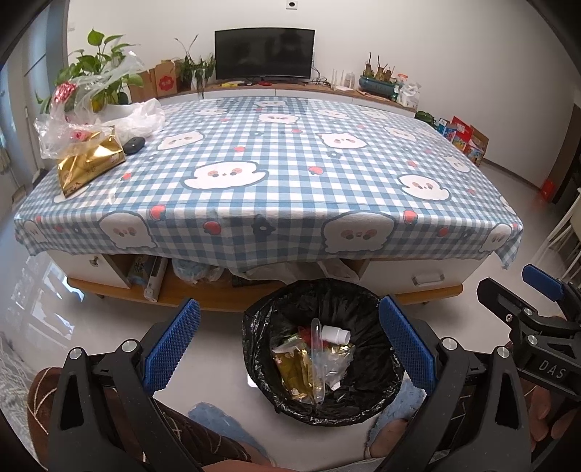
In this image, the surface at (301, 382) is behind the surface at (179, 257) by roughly 0.135 m.
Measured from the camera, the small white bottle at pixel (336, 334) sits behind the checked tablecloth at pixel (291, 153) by 0.138 m.
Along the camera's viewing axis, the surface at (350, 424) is 0.257 m out.
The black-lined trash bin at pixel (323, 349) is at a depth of 0.497 m.
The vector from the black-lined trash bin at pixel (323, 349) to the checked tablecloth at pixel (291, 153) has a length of 0.446 m.
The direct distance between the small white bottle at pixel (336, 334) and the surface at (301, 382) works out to 0.148 m.
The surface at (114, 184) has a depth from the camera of 0.292 m.
